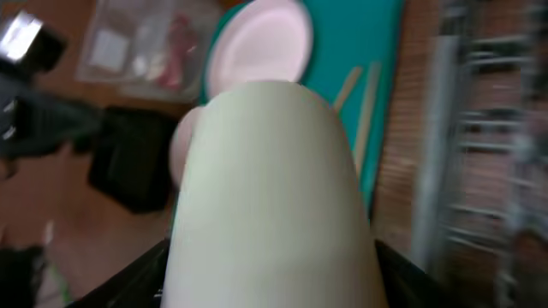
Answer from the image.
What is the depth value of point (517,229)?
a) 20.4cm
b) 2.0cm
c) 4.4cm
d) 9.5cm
a
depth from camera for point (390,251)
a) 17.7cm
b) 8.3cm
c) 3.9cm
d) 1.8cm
b
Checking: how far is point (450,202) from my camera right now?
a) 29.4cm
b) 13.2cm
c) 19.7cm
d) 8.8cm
c
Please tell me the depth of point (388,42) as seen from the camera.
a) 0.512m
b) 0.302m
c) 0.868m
b
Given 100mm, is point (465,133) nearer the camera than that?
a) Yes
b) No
b
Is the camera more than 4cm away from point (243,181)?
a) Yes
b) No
a
